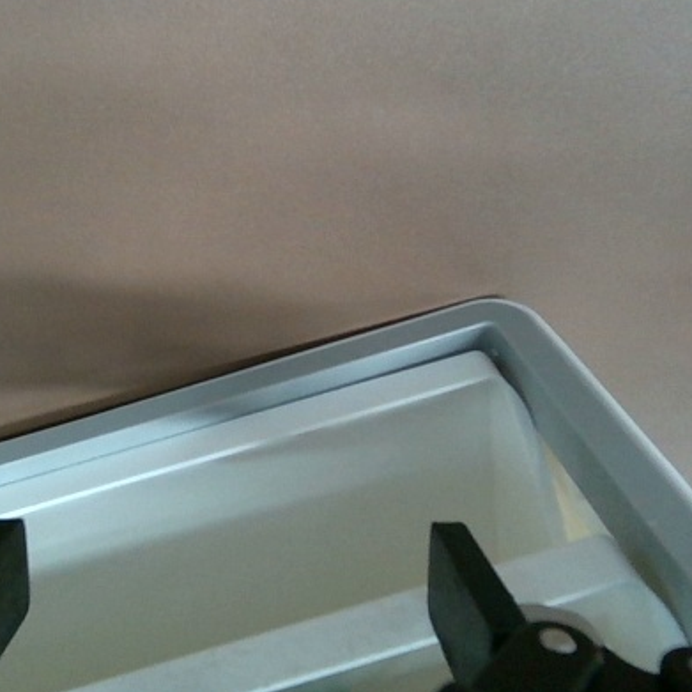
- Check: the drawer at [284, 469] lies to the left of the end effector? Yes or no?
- No
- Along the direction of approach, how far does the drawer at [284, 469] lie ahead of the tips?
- 4 centimeters from the fingertips.
